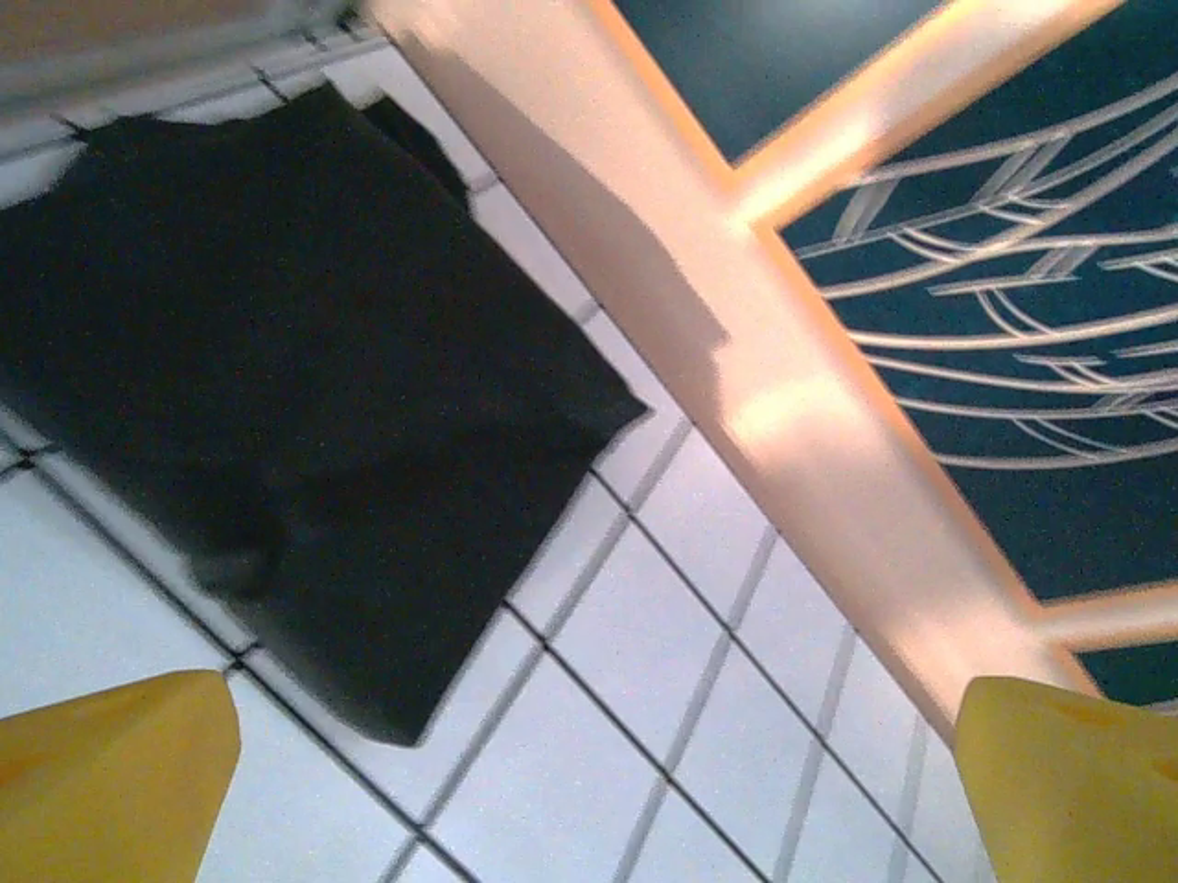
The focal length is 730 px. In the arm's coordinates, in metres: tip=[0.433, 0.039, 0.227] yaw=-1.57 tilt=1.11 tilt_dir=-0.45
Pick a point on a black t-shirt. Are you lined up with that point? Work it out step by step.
Black t-shirt: at (278, 407)
Where the gripper would land if it went straight down: (163, 772)
Error right in the picture ~ -0.001 m
Error up in the picture ~ 0.121 m
Picture right, in the arm's axes = (cos(yaw), sin(yaw)) = (cos(-1.57), sin(-1.57)) = (0.001, -1.000)
Picture up, in the arm's axes = (-sin(yaw), cos(yaw)) = (1.000, 0.001)
Move = error right * picture right + error up * picture up = -0.001 * (0.001, -1.000) + 0.121 * (1.000, 0.001) = (0.121, 0.001) m
Target = tip + move = (0.433, 0.039) + (0.121, 0.001) = (0.554, 0.040) m
Distance to move = sqrt(0.121**2 + 0.001**2) = 0.121 m
Lined up (within 0.02 m)? 0.121 >= 0.02, so no
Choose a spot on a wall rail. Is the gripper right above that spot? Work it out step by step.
Wall rail: at (773, 387)
Where the gripper would land if it went straight down: (163, 772)
Error right in the picture ~ 0.289 m
Error up in the picture ~ 0.239 m
Picture right, in the arm's axes = (cos(yaw), sin(yaw)) = (cos(-1.57), sin(-1.57)) = (0.001, -1.000)
Picture up, in the arm's axes = (-sin(yaw), cos(yaw)) = (1.000, 0.001)
Move = error right * picture right + error up * picture up = 0.289 * (0.001, -1.000) + 0.239 * (1.000, 0.001) = (0.239, -0.289) m
Target = tip + move = (0.433, 0.039) + (0.239, -0.289) = (0.672, -0.250) m
Distance to move = sqrt(0.239**2 + (-0.289)**2) = 0.375 m
Lined up (within 0.02 m)? 0.375 >= 0.02, so no
